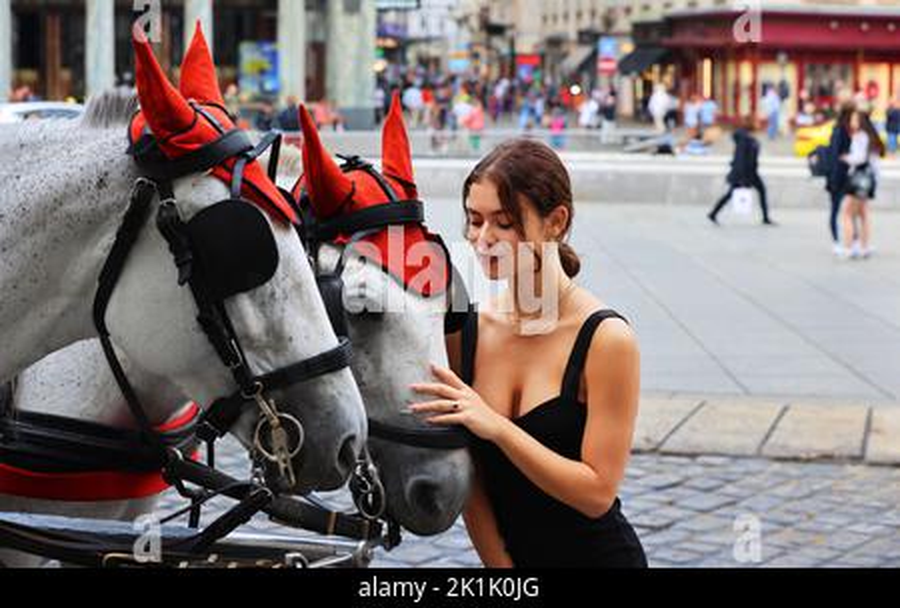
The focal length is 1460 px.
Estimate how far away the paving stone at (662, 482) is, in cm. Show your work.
Edge pixels: (633, 482), (684, 481)
Actual size ~ 26.3 cm
Size in the image = sqrt((684 - 633)**2 + (482 - 481)**2) = 51 px
Distance = focal length * actual size / size in the image = 1460 * 26.3 / 51 = 752.9 cm
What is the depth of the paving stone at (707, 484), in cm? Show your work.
Edge pixels: (684, 485), (725, 485)
Actual size ~ 21.5 cm
Size in the image = 725 - 684 = 41 px
Distance = focal length * actual size / size in the image = 1460 * 21.5 / 41 = 765.6 cm
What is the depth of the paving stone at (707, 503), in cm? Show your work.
Edge pixels: (678, 502), (736, 502)
Actual size ~ 28.9 cm
Size in the image = 736 - 678 = 58 px
Distance = focal length * actual size / size in the image = 1460 * 28.9 / 58 = 727.5 cm
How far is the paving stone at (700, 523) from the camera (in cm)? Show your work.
Edge pixels: (674, 523), (734, 523)
Actual size ~ 28.1 cm
Size in the image = 734 - 674 = 60 px
Distance = focal length * actual size / size in the image = 1460 * 28.1 / 60 = 683.8 cm
